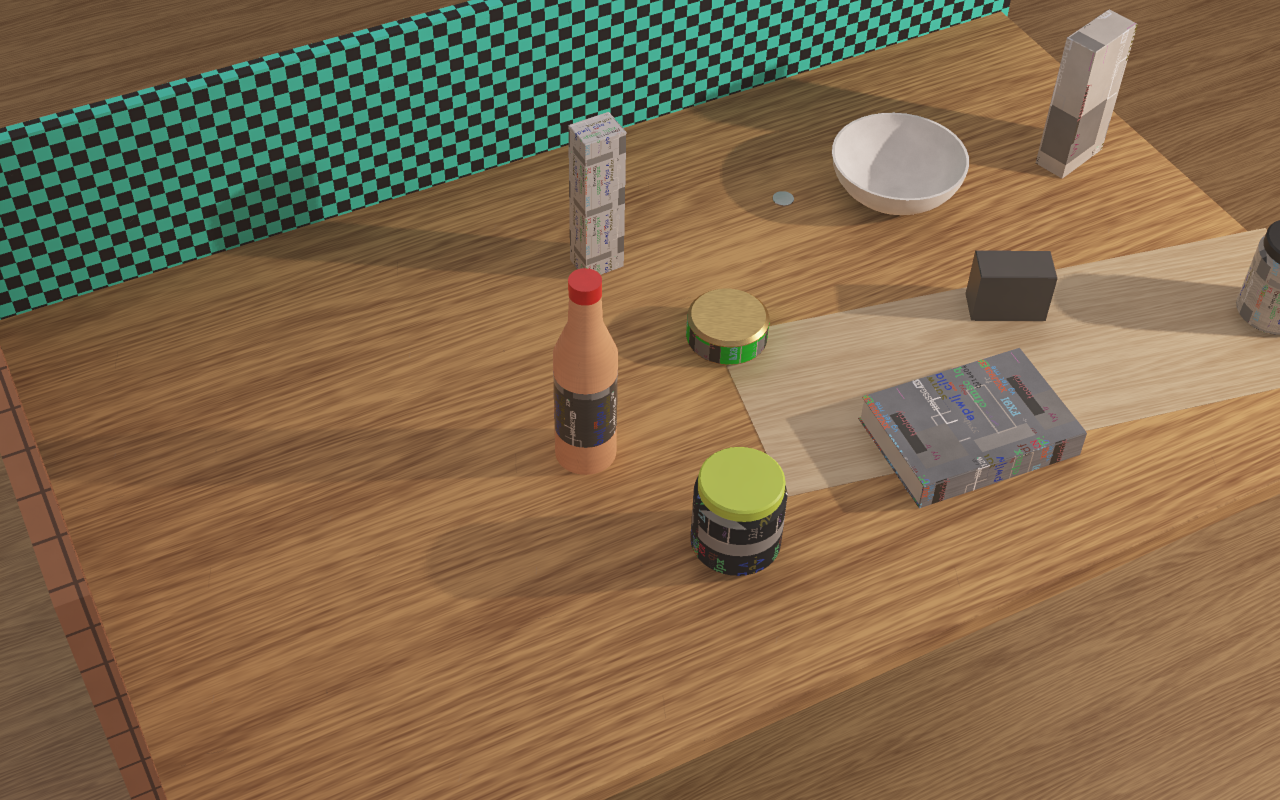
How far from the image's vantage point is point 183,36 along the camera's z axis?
3.67 metres

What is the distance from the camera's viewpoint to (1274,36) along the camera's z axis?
12.335ft

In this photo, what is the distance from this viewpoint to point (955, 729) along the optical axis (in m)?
2.53

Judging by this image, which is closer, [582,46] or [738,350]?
[738,350]

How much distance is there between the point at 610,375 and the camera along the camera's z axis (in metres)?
1.54

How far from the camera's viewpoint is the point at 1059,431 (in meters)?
1.63

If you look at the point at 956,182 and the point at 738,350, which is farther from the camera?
the point at 956,182

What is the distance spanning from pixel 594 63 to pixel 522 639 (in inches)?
28.31

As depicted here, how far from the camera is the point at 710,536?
1515mm

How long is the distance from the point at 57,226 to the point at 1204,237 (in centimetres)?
123.5

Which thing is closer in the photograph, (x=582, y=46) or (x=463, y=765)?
(x=463, y=765)

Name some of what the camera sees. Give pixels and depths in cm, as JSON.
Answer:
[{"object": "coin", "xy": [783, 198], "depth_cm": 190.7}, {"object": "can", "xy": [727, 326], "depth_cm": 171.9}]

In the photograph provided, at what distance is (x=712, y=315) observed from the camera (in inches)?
68.07

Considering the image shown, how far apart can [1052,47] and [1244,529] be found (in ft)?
4.43

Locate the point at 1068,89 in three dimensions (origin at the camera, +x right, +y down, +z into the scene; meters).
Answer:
(0.476, -0.345, 1.867)

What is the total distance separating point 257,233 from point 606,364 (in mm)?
517

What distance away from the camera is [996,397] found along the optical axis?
1663 mm

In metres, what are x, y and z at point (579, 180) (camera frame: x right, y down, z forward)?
(-0.062, -0.225, 1.723)
